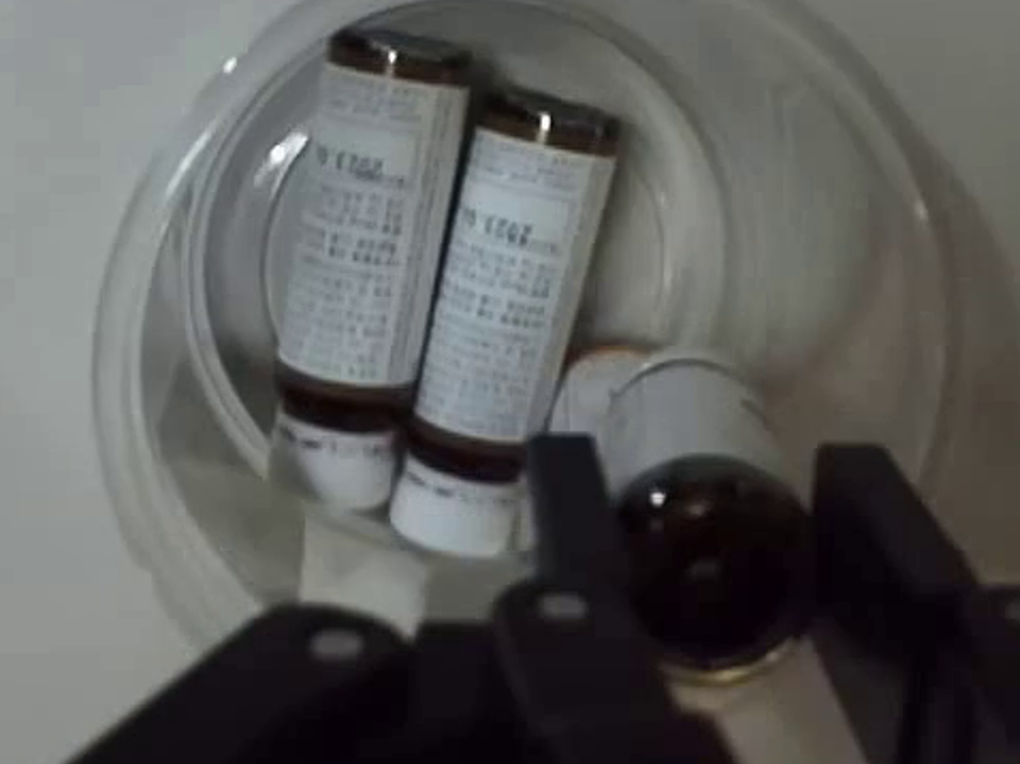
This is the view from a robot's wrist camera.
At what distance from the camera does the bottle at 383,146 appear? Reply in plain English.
The estimated depth of the bottle at 383,146 from the camera is 10 in.
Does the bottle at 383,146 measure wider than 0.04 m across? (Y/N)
N.
